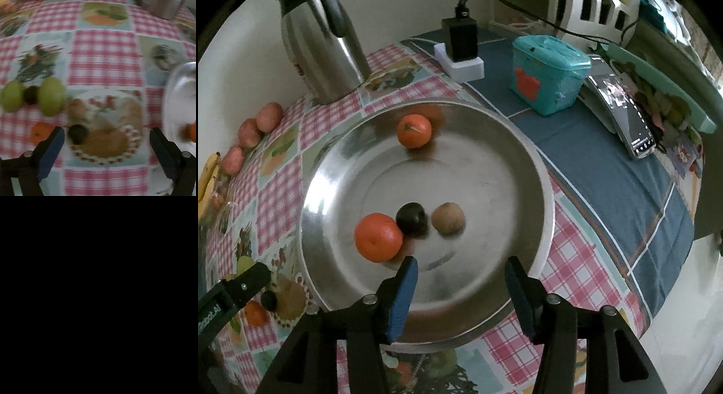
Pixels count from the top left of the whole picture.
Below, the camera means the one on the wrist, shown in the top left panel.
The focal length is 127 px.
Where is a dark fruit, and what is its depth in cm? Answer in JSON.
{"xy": [78, 133], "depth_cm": 15.4}
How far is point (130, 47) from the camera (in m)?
0.23
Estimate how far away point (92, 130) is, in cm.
17.4
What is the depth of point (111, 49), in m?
0.22
